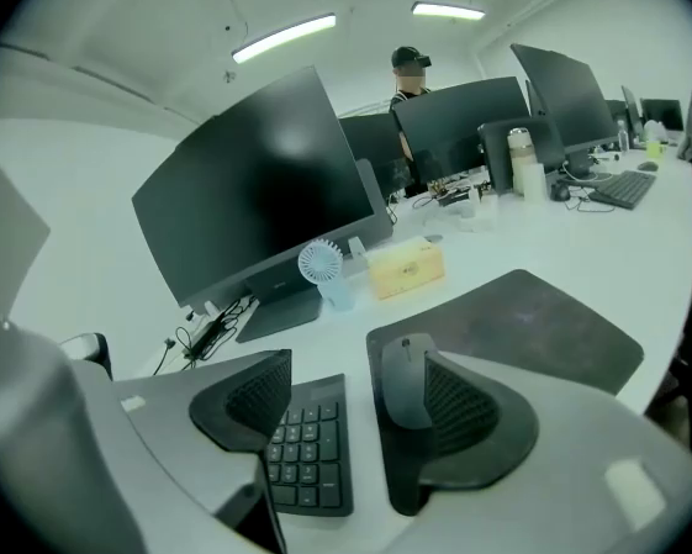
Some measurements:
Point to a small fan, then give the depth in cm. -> (321, 262), 29 centimetres
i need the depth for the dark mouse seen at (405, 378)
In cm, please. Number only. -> 16
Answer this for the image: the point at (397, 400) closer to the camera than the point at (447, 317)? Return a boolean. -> true
